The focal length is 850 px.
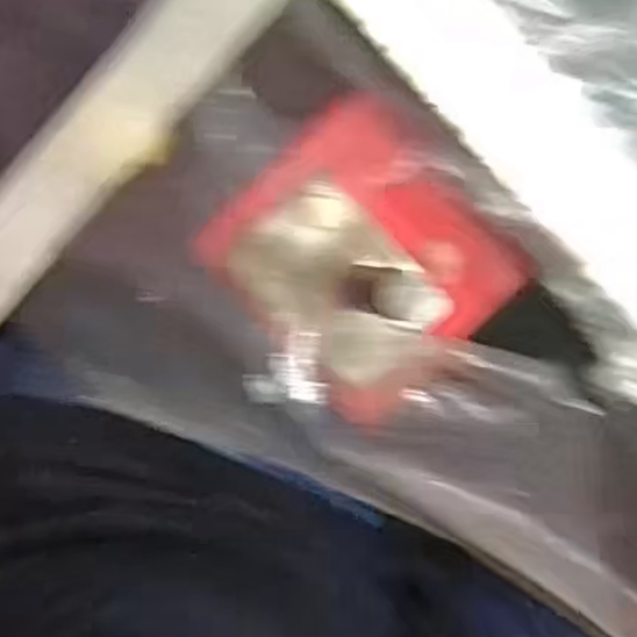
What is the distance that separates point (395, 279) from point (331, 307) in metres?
0.022

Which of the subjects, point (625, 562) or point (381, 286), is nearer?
point (381, 286)

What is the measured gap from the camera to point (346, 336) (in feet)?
0.860

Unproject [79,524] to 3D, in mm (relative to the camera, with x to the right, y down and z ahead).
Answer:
(-105, 90, 371)

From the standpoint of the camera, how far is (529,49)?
0.761 ft

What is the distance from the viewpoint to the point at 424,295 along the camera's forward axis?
26.2cm

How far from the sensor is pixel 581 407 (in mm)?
250

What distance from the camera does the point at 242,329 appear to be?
25.5 cm

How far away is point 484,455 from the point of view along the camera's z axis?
0.899 ft

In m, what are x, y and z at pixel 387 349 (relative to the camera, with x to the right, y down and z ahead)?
(0.021, 0.009, 0.261)

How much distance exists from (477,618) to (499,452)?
0.716 ft

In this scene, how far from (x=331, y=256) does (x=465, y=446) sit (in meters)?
0.075

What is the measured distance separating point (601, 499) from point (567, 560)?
41mm

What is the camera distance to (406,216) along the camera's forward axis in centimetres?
25.7

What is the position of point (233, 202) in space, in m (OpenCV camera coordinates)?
(-0.025, -0.034, 0.248)

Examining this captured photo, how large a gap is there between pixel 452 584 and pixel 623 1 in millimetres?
311

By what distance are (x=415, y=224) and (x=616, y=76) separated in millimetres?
69

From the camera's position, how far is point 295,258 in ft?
0.843

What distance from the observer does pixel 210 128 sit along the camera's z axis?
0.244m
